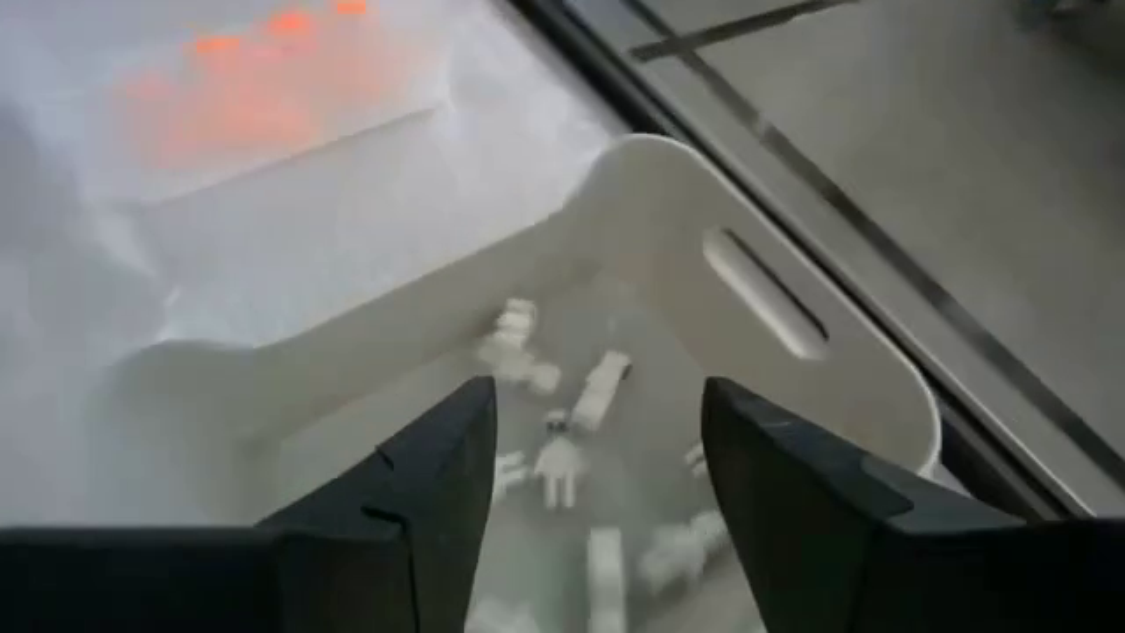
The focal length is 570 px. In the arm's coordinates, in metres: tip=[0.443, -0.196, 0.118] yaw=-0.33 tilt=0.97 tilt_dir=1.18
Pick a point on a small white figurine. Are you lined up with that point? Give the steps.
Small white figurine: pixel (559, 465)
Spot straight below the gripper: (556, 548)
Offset right in the image: about 0.001 m
Offset up in the image: about 0.030 m
Image right, in the arm's axes = (cos(yaw), sin(yaw)) = (cos(-0.33), sin(-0.33)) = (0.946, -0.324)
Image up, in the arm's axes = (-sin(yaw), cos(yaw)) = (0.324, 0.946)
Move = offset right * image right + offset up * image up = 0.001 * (0.946, -0.324) + 0.030 * (0.324, 0.946) = (0.011, 0.028) m
Target = tip + move = (0.443, -0.196) + (0.011, 0.028) = (0.454, -0.168) m
Length of the move = sqrt(0.011^2 + 0.028^2) = 0.030 m
Lined up (within 0.02 m)? 0.030 >= 0.02, so no
